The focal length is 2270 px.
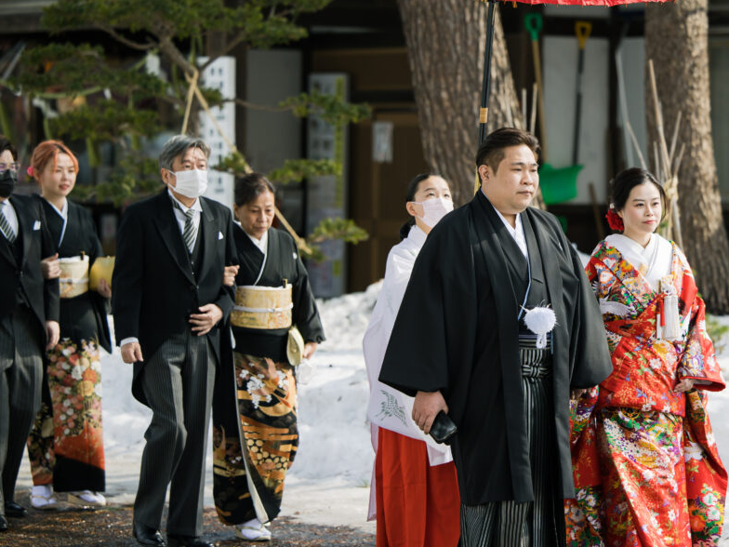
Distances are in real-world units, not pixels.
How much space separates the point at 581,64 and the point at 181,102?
19.2ft

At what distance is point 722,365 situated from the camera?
16490 millimetres

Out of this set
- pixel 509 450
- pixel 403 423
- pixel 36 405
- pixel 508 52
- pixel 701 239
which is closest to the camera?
pixel 509 450

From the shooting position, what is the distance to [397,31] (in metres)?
24.9

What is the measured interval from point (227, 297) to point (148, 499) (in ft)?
3.56

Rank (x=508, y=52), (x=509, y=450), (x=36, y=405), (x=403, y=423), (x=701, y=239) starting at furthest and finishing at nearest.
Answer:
1. (x=508, y=52)
2. (x=701, y=239)
3. (x=36, y=405)
4. (x=403, y=423)
5. (x=509, y=450)

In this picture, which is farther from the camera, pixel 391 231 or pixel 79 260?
pixel 391 231

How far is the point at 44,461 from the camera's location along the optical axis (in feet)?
42.1

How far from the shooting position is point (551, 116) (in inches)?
965

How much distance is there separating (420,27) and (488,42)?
8.17m

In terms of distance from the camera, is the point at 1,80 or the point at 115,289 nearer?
the point at 115,289

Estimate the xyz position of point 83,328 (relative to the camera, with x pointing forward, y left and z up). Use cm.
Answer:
(1279, 158, -31)

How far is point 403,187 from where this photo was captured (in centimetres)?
2589

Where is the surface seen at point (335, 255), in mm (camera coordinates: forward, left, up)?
(26229, 338, 209)

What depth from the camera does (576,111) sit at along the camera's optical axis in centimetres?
2459

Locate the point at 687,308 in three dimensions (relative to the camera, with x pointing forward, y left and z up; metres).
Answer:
(9.69, -1.38, -0.15)

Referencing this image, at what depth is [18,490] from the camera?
1364 cm

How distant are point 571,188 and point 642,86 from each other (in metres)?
1.40

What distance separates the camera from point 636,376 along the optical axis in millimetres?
9343

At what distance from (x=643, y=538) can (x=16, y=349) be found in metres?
4.25

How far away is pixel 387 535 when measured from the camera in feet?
32.2

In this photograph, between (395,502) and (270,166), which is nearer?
(395,502)

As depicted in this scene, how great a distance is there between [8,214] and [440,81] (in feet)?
21.4
